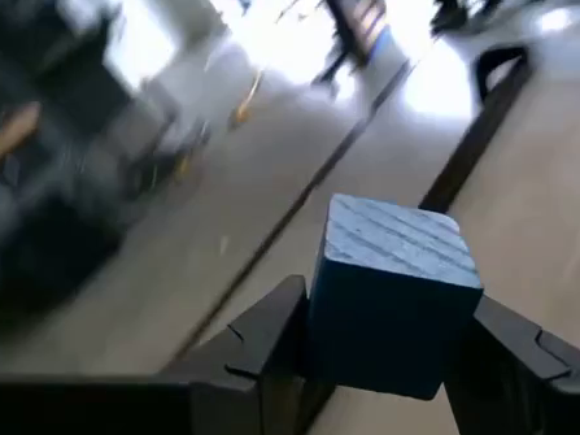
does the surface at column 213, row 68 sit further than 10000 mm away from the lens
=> No
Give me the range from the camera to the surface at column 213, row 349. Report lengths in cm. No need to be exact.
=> Looking through the camera, the surface at column 213, row 349 is about 7 cm away.
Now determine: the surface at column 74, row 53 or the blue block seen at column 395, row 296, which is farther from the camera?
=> From the camera's viewpoint, the farther of the surface at column 74, row 53 and the blue block seen at column 395, row 296 is the surface at column 74, row 53.
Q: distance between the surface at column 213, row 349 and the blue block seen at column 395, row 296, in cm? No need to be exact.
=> distance from the surface at column 213, row 349 to the blue block seen at column 395, row 296 is roughly 3 cm
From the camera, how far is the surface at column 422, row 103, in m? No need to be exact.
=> The depth of the surface at column 422, row 103 is 2.11 m.
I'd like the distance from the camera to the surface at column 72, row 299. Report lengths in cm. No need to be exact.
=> From the viewpoint of this photo, the surface at column 72, row 299 is 252 cm away.
